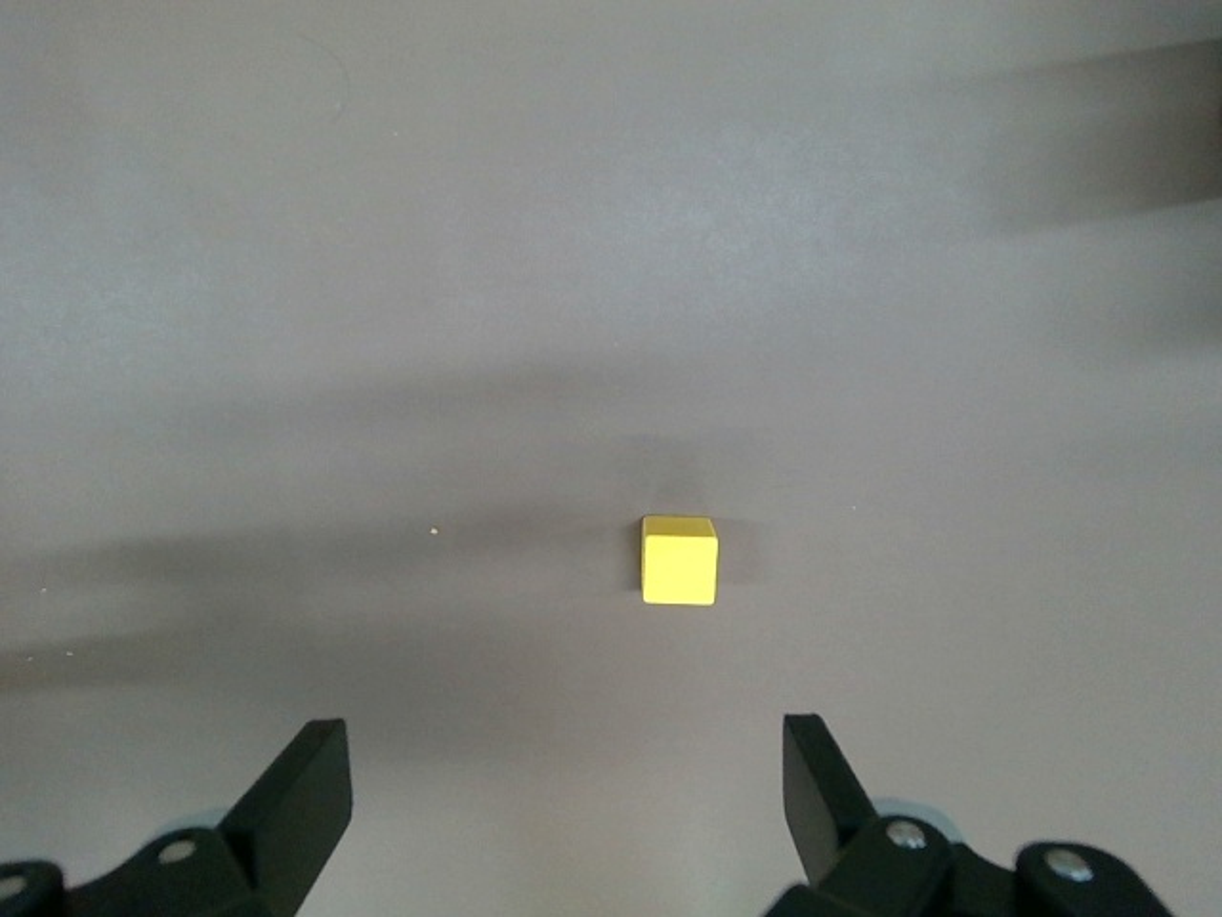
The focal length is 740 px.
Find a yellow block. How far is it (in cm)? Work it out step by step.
Location: (676, 543)
Opposite edges: (679, 516), (679, 602)
Size in pixels = 602 - 516 = 86 px
True size ~ 6.1 cm
Depth = focal length * true size / size in pixels = 740 * 6.1 / 86 = 52.5 cm
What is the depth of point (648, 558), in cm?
51.3
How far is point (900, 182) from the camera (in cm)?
49.5
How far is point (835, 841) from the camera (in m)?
0.12
